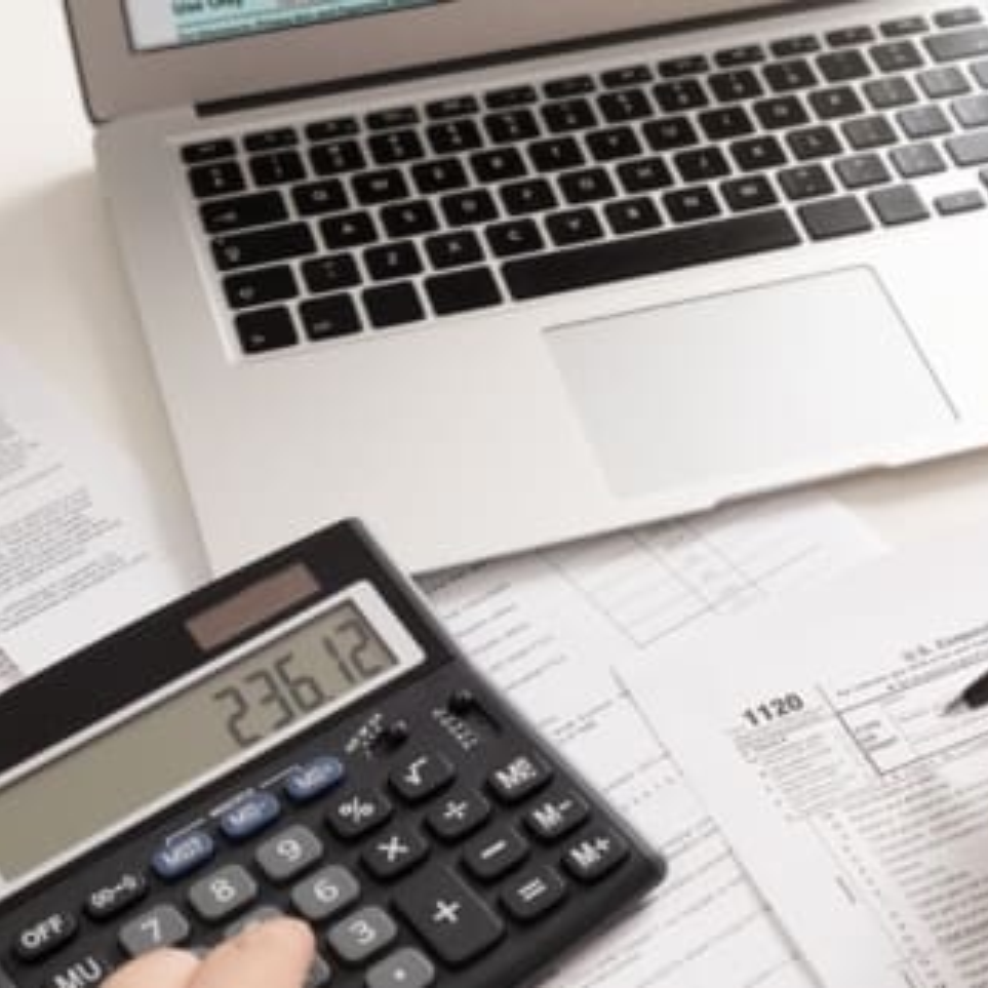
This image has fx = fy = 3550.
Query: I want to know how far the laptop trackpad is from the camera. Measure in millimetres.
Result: Somewhere near 1015 millimetres.
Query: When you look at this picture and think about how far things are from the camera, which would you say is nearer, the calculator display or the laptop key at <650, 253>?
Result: the calculator display
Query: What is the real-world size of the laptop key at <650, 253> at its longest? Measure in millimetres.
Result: Estimated 86 millimetres.
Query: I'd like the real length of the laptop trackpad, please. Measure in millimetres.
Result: Around 102 millimetres, longest side.
